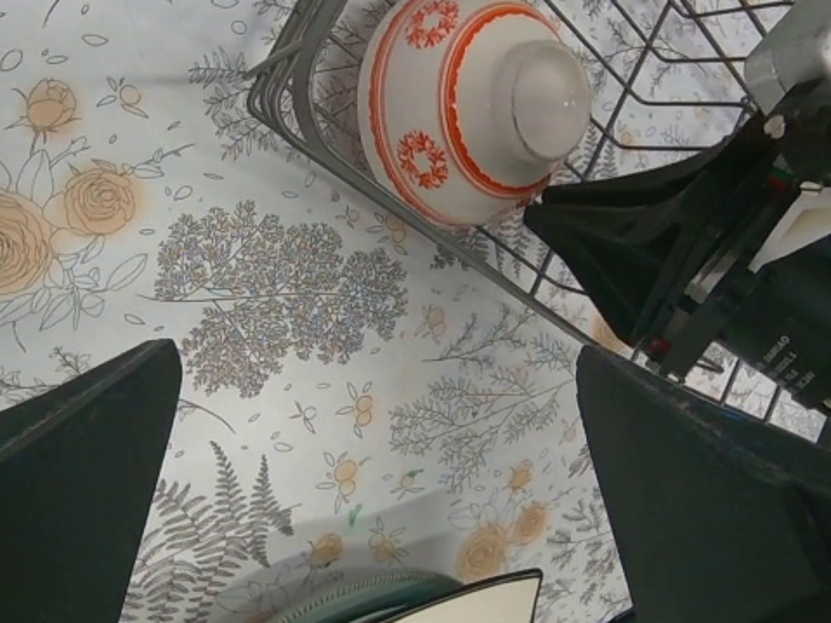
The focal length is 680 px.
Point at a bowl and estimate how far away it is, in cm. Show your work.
Pixel: (474, 98)
Edges: (395, 193), (534, 9)
Apparent size = sqrt((534 - 395)^2 + (193 - 9)^2) = 231 px
Physical size: about 9.6 cm
Distance = focal length * physical size / apparent size = 680 * 9.6 / 231 = 28.3 cm
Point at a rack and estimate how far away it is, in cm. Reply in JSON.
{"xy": [647, 23], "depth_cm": 42.6}
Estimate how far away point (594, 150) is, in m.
0.42
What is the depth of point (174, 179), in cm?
28.4
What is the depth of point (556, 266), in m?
0.42
